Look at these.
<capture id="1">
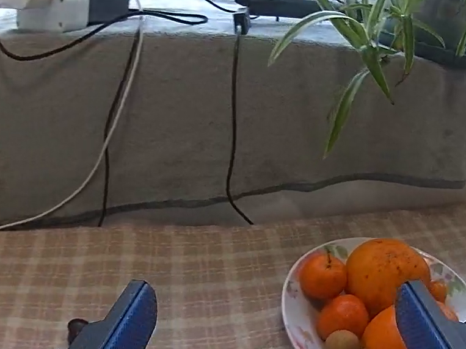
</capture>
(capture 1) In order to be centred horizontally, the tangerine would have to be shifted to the left.
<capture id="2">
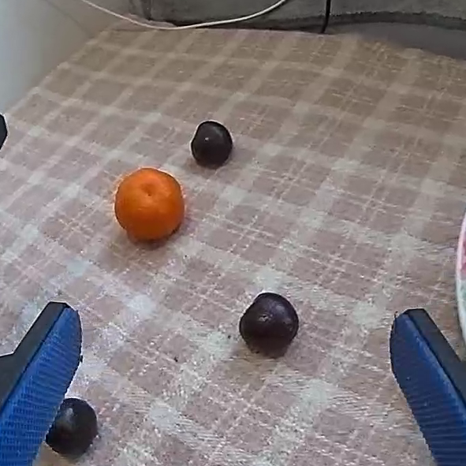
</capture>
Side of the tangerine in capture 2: left.
